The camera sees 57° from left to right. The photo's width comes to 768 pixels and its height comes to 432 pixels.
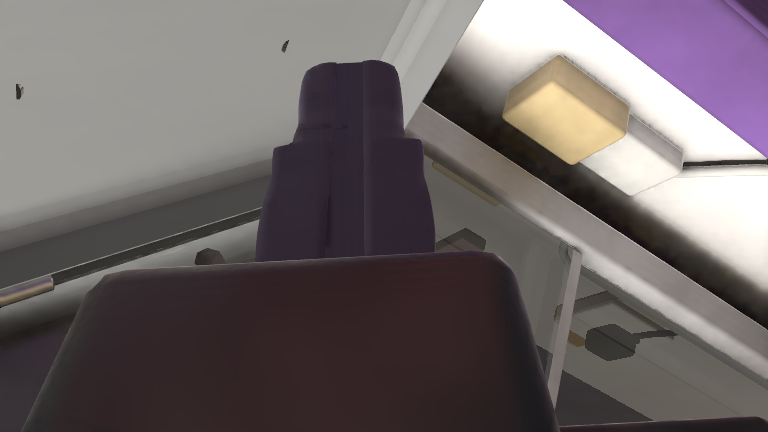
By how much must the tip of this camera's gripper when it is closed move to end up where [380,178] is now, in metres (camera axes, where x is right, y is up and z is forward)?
(0.007, -0.022, -0.048)

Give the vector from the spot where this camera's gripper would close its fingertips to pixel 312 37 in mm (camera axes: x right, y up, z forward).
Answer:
(-23, 47, 133)

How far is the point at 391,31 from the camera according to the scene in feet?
1.081

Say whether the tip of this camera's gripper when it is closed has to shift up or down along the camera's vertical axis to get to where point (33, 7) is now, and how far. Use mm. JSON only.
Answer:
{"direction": "up", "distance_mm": 34}

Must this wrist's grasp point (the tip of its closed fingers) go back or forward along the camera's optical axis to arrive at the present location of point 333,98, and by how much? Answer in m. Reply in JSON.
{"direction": "back", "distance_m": 0.021}

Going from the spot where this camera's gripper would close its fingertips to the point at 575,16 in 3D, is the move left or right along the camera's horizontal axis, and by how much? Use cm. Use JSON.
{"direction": "right", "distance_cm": 12.9}

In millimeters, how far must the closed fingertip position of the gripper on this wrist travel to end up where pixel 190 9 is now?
110

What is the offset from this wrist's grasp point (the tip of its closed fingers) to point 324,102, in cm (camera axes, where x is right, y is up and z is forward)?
(-0.5, -0.5, -2.2)

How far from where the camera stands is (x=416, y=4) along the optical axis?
0.320m

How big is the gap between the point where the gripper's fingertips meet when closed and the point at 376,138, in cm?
4.0

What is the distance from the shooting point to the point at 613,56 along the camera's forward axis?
0.467 meters

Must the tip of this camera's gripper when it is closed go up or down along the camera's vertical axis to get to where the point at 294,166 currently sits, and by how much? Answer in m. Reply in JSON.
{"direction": "down", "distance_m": 0.020}

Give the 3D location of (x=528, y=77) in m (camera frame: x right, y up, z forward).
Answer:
(0.102, 0.097, 0.498)

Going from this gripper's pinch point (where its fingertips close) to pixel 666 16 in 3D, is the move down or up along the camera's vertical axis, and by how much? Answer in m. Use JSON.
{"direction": "up", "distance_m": 0.019}

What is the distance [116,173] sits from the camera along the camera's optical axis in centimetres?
30.3

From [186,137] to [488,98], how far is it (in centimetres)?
28.5

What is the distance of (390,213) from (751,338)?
577mm

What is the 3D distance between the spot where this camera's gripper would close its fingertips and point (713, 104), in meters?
0.096

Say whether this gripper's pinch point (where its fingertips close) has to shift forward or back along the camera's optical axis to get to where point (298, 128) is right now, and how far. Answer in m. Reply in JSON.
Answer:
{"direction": "back", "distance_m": 0.029}
